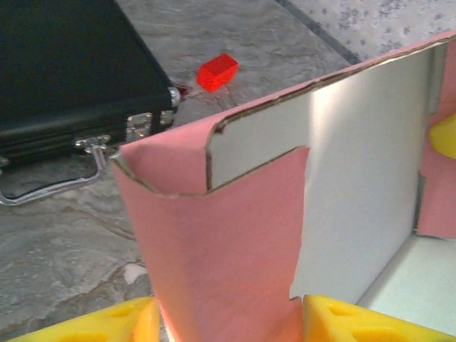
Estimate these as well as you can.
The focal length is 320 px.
Operator: Is the red block at (216, 73) too wide to grasp if the fingers open to 2 cm?
Robot: Yes
Operator: The red block at (216, 73) stays put; if you carried the black case at (60, 73) there, would you move it right or left across the image?
Robot: Right
